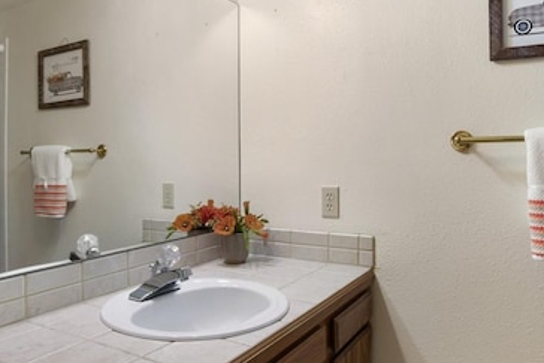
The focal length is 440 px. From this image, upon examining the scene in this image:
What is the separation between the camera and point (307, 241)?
1.69m

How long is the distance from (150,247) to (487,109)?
1.19 metres

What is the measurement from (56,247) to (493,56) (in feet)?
4.61

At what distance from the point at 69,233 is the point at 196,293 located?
41 cm

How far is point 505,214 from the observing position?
1346 mm

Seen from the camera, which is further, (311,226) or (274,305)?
(311,226)

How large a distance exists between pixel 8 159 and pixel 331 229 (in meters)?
1.05

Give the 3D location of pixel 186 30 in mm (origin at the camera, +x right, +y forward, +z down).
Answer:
(-330, 1720, -583)

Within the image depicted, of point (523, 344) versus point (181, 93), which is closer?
point (523, 344)

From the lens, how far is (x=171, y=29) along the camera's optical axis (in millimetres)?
1667

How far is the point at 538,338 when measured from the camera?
4.29 ft

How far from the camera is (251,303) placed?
1.34m

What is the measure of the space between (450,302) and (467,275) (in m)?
0.11

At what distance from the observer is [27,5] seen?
1.19 m

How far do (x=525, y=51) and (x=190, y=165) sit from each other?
122 centimetres

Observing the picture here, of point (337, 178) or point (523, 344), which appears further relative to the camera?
point (337, 178)

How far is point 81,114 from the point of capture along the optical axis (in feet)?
4.43

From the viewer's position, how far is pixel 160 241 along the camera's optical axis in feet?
5.17

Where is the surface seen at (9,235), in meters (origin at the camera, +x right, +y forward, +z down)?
(-0.66, 1.13, 0.14)

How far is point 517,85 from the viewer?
4.37 ft

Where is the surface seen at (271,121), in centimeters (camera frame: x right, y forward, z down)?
(0, 178, -24)
